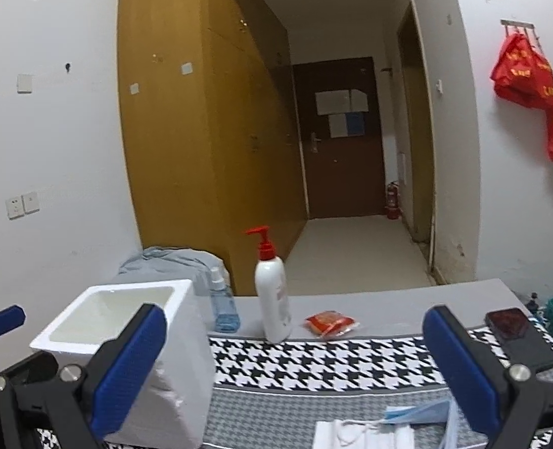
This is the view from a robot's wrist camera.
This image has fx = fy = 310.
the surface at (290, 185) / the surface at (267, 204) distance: 91.2 cm
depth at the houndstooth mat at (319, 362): 44.0 cm
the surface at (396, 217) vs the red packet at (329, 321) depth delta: 311.5 cm
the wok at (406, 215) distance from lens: Not in view
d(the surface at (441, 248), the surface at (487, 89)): 116.7 cm
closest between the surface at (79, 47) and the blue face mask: The blue face mask
